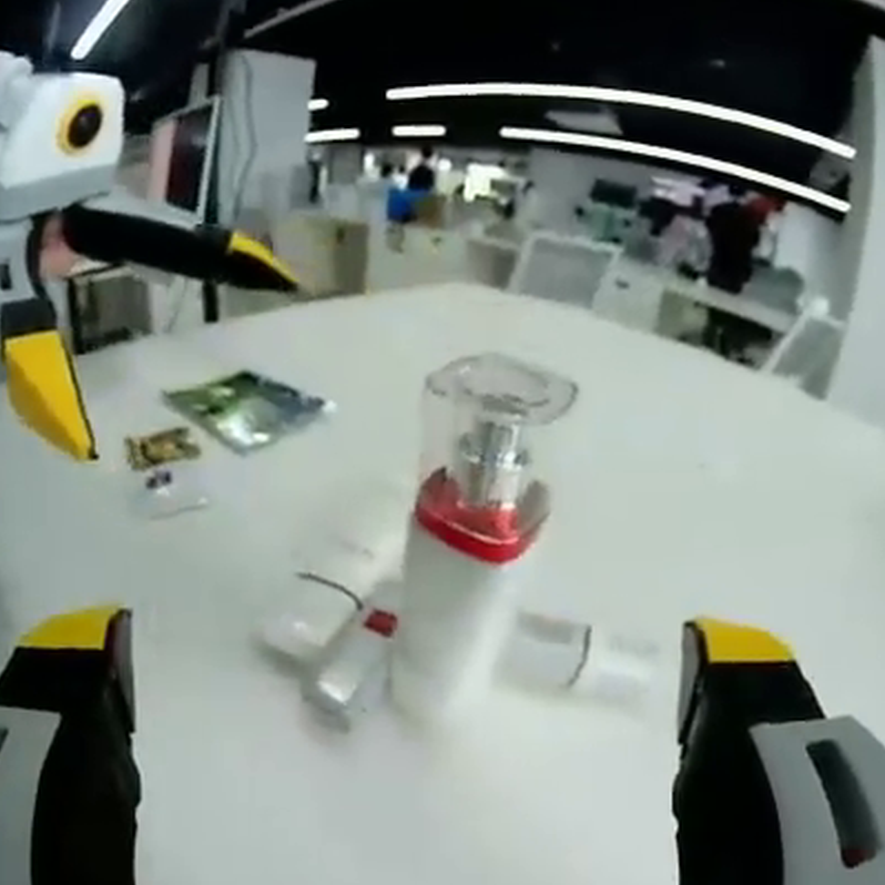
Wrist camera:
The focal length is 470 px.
(1) Suppose the picture is rotated 270 degrees counterclockwise. Is the green booklet then in the top or bottom half?
Solution: top
(2) Because of the green booklet, which side of the frame is the safe lane, left or right?
Solution: right
(3) In a depth map from this camera where larger values mean farther, would the bottle located at x=484, y=500 have a larger value than the green booklet?
Solution: no
(4) Suppose a depth-based mist overlay is applied to the picture. Which of the bottle located at x=484, y=500 or the green booklet would be hidden more by the mist?
Solution: the green booklet
